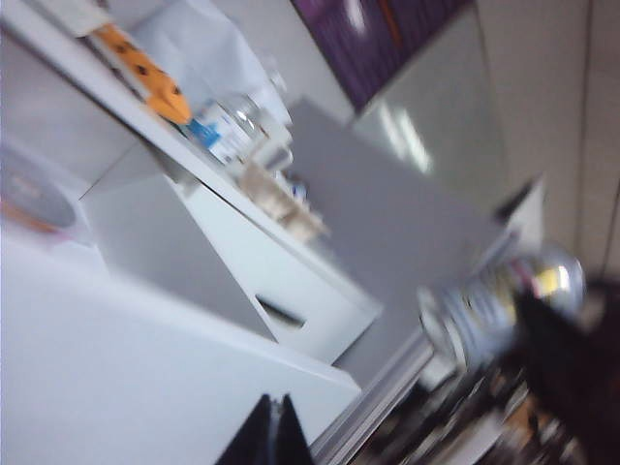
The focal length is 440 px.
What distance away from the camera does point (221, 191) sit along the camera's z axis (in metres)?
0.555

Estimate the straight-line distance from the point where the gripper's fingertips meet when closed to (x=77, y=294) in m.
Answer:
0.089

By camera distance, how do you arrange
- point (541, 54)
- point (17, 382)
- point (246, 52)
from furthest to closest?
point (541, 54), point (246, 52), point (17, 382)

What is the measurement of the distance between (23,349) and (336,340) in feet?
2.733

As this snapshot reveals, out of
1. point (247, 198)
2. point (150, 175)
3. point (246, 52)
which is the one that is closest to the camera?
point (150, 175)

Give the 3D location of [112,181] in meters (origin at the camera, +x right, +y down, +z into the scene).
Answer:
(-0.218, -0.055, 0.469)

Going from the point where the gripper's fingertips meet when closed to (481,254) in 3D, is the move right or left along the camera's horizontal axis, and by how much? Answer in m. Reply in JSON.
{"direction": "right", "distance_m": 0.351}

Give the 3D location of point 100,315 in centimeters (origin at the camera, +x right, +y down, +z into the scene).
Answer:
(-7.7, 2.9, 15.5)

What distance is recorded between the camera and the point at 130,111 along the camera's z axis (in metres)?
0.435

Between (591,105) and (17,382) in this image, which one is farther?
(591,105)

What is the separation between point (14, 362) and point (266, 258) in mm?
530

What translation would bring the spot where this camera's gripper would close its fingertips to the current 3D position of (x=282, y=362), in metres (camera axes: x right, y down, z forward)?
(-0.010, 0.033, 0.146)

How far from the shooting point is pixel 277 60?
1.281 metres

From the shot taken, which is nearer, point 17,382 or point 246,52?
point 17,382

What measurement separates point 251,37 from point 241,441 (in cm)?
126.8

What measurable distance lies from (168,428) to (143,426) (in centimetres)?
1.5

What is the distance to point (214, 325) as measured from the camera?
0.666 feet

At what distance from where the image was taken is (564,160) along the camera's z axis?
2.581 meters

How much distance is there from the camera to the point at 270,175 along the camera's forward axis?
2.128 ft

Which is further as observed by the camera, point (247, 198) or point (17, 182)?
point (247, 198)

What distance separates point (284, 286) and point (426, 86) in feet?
4.014

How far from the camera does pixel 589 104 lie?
86.35 inches

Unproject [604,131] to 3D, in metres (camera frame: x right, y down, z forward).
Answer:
(1.467, -0.526, 2.268)

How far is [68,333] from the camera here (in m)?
0.153

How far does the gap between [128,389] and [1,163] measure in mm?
326

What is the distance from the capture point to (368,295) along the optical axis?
0.927 meters

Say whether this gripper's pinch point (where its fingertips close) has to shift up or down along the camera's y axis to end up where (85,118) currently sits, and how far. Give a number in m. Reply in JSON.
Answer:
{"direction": "up", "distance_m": 0.147}
